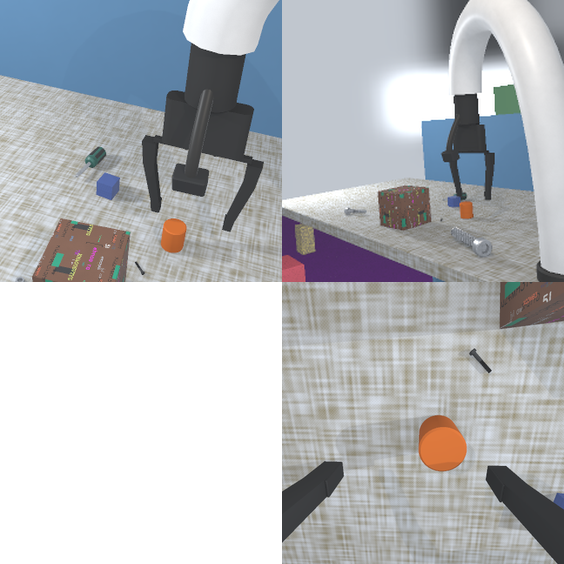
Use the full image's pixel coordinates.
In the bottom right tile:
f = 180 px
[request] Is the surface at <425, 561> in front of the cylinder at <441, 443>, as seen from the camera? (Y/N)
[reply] N
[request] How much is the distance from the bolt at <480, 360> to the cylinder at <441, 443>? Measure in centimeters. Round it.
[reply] around 7 cm
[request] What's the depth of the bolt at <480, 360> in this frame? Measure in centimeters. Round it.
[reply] around 13 cm
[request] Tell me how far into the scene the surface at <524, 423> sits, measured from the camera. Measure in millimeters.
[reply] around 149 mm
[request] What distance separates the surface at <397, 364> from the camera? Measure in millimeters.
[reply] around 135 mm
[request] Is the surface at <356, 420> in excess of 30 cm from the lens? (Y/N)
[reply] N
